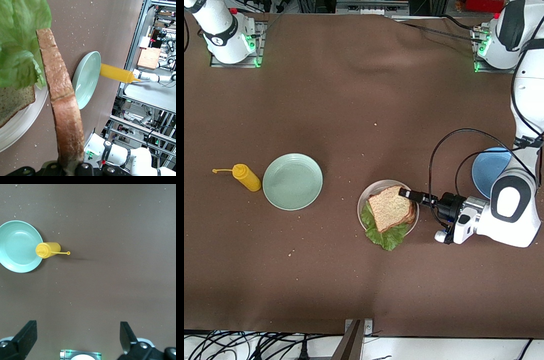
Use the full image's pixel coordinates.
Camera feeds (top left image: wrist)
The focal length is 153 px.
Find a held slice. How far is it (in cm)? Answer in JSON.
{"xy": [62, 106], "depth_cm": 9.8}
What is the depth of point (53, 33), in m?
0.298
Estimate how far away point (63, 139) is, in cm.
9.5
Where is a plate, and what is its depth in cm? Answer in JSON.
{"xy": [9, 134], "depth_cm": 25.2}
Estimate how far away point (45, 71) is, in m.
0.112
